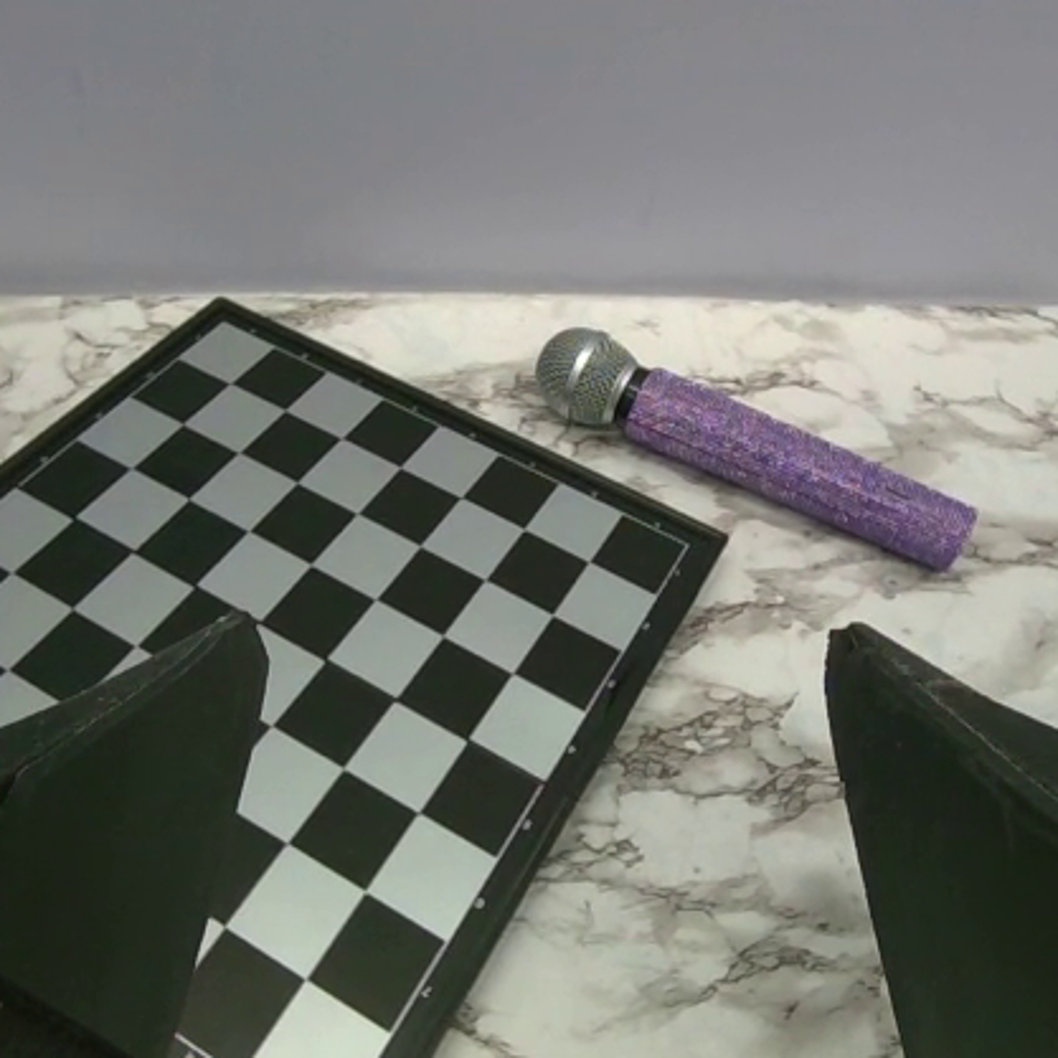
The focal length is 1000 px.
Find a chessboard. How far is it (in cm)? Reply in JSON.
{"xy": [465, 600], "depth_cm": 45.2}
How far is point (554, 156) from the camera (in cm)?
55.7
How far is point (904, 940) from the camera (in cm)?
11.4
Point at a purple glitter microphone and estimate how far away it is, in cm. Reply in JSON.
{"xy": [589, 379], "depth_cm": 52.2}
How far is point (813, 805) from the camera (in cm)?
42.9
